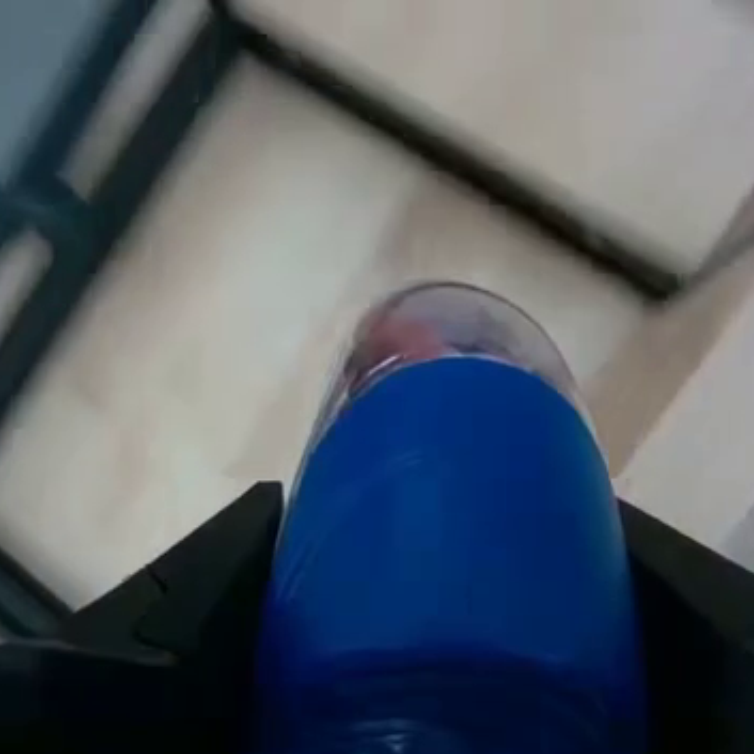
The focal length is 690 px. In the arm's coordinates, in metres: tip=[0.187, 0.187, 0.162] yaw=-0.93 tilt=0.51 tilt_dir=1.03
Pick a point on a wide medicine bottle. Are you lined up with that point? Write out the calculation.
Wide medicine bottle: at (447, 532)
Going straight down, the gripper lands at: (406, 512)
Offset right in the image ≈ 0.009 m
Offset up in the image ≈ 0.000 m
Image right, in the arm's axes = (cos(yaw), sin(yaw)) = (cos(-0.93), sin(-0.93)) = (0.598, -0.802)
Image up, in the arm's axes = (-sin(yaw), cos(yaw)) = (0.802, 0.598)
Move = offset right × image right + offset up × image up = 0.009 × (0.598, -0.802) + 0.000 × (0.802, 0.598) = (0.005, -0.007) m
New position = tip + move = (0.187, 0.187) + (0.005, -0.007) = (0.192, 0.180) m
Length of the move = √(0.005² + (-0.007)²) = 0.009 m
Lined up (within 0.02 m)? 0.009 < 0.02, so yes
